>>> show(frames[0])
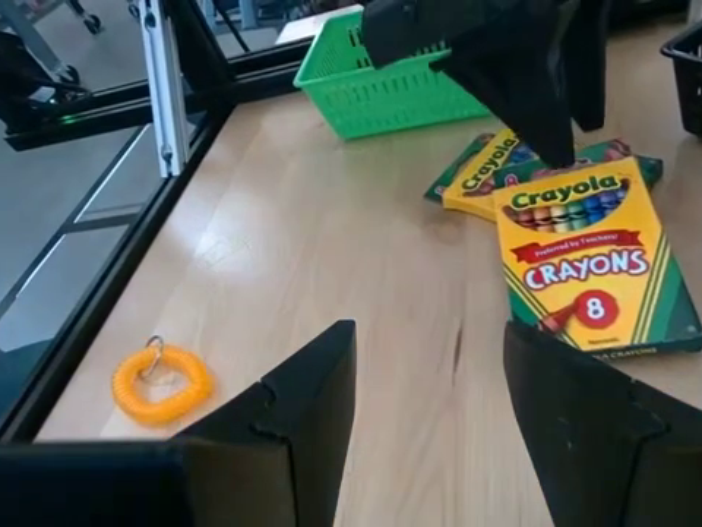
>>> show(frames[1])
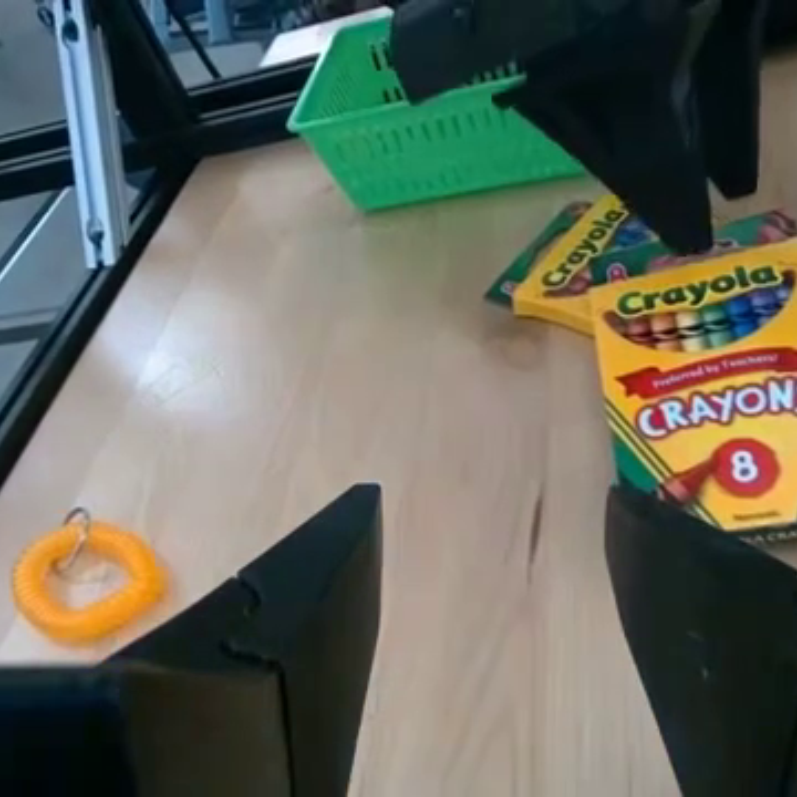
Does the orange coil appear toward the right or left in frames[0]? Left.
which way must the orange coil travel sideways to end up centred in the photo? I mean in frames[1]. Right.
